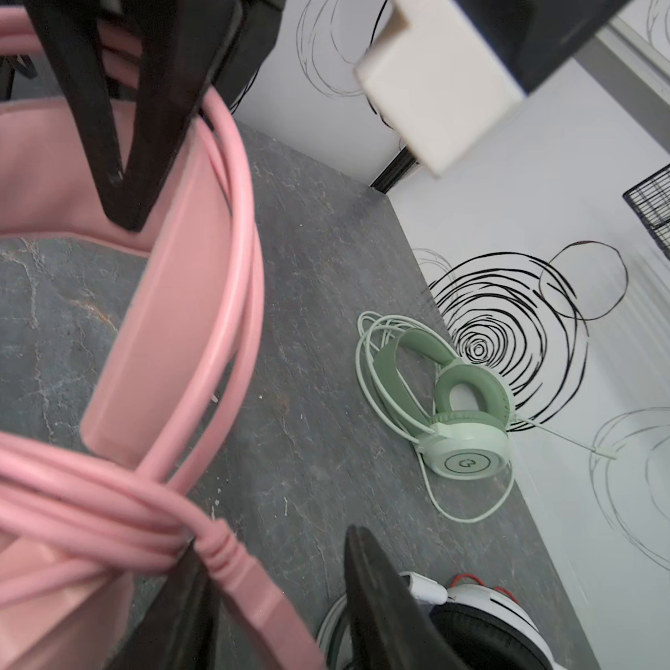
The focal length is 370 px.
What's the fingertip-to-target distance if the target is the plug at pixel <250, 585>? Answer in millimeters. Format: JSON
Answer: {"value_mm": 19}
